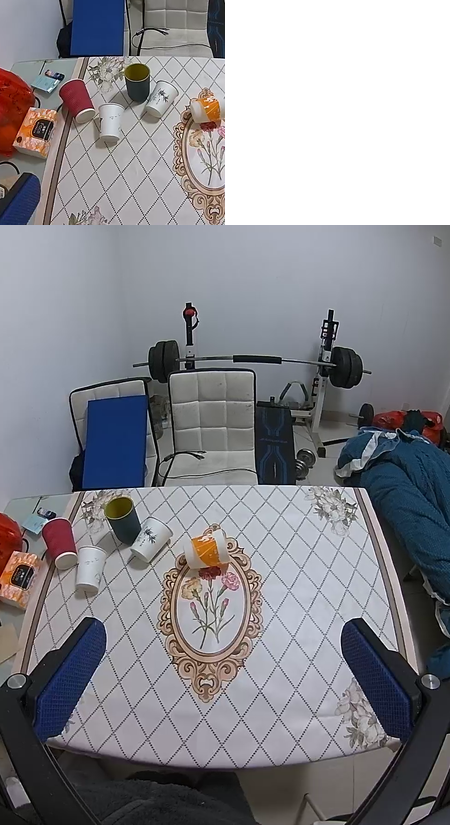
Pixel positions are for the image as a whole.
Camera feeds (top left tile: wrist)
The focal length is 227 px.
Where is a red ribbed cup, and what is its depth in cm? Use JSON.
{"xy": [77, 99], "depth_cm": 61.3}
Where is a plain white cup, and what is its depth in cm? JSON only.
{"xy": [110, 121], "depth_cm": 57.8}
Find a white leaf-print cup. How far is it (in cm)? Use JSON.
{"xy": [162, 99], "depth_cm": 60.6}
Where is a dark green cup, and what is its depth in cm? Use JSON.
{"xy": [137, 81], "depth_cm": 59.3}
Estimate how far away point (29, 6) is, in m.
0.891
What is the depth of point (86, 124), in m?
0.643
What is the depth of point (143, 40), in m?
1.281
